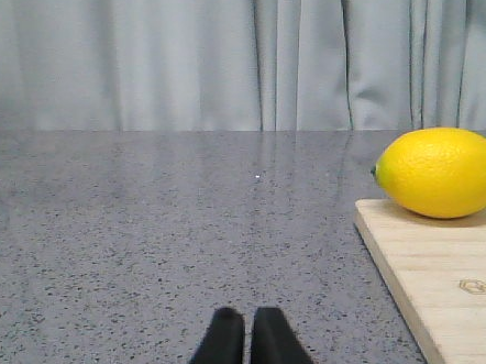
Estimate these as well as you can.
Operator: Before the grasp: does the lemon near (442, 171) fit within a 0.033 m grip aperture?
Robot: No.
